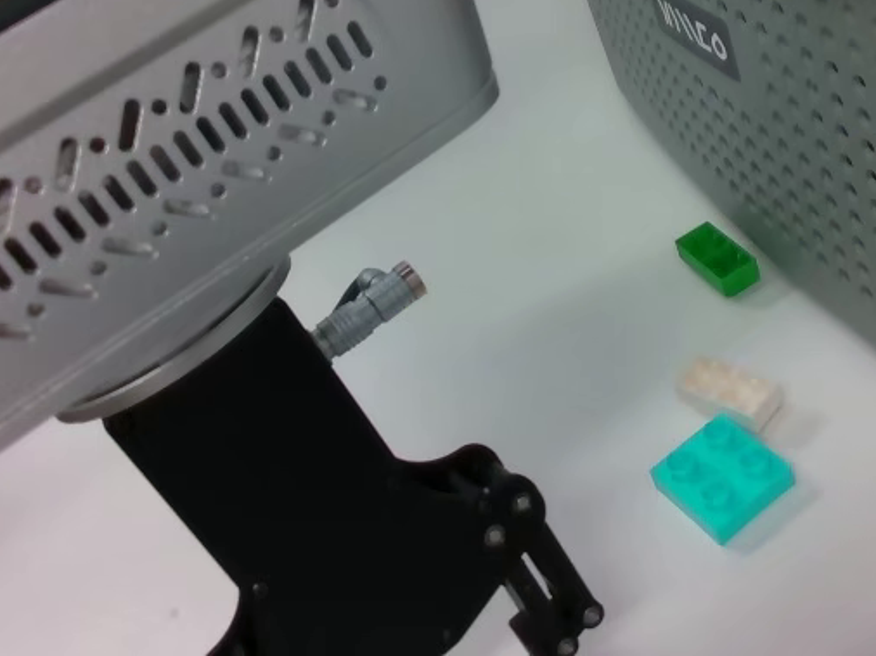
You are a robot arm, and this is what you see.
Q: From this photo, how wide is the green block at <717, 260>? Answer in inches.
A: Looks like 0.7 inches.
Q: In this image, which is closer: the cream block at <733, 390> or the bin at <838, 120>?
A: The bin sits closer.
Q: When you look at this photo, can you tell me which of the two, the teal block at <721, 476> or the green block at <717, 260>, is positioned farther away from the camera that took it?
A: The green block.
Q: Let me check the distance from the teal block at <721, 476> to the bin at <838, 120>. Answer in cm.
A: That's roughly 11.5 centimeters.
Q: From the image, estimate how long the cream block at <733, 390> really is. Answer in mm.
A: About 35 millimeters.
